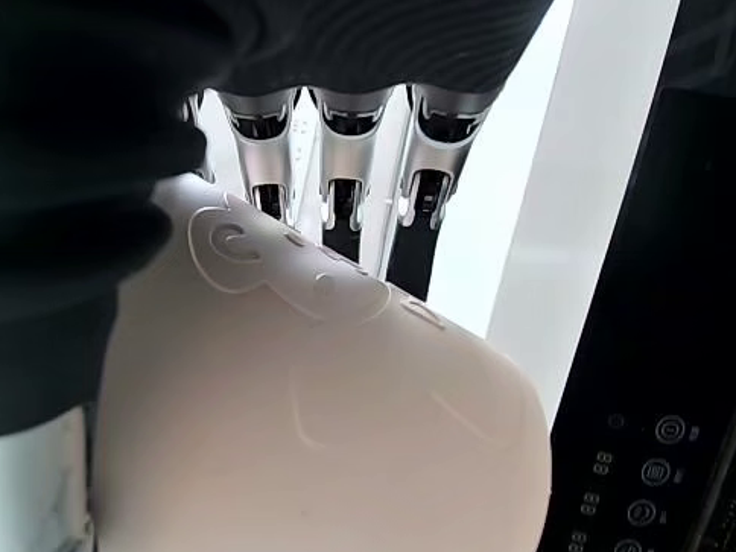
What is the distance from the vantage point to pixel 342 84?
87mm

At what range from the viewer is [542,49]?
0.229 meters

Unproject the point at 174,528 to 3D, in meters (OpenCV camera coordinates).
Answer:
(-0.039, 0.051, 0.090)

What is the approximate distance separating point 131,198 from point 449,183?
0.327ft

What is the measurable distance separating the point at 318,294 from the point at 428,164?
0.055 meters

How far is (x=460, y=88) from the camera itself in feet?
0.309

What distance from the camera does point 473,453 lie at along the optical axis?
10.5 cm

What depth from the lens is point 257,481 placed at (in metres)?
0.094

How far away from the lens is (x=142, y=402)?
90 millimetres

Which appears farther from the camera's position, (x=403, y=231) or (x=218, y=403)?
(x=403, y=231)

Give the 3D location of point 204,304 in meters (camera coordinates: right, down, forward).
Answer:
(-0.034, 0.006, 0.095)

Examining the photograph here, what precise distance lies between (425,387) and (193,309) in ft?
0.169

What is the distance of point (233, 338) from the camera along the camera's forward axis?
0.096 metres

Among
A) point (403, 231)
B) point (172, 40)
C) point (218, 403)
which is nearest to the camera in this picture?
point (172, 40)

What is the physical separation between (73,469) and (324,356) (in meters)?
0.050

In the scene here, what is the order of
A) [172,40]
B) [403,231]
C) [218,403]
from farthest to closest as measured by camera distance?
[403,231]
[218,403]
[172,40]

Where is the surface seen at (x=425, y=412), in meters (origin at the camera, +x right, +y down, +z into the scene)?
(0.012, 0.029, 0.103)

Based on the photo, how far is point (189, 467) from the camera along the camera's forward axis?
0.300ft

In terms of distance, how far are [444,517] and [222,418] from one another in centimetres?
5.1

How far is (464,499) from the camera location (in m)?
0.104

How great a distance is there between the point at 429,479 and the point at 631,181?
8.46 inches

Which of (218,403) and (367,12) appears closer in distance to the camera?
(367,12)

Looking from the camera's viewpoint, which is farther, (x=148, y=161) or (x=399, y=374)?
(x=399, y=374)
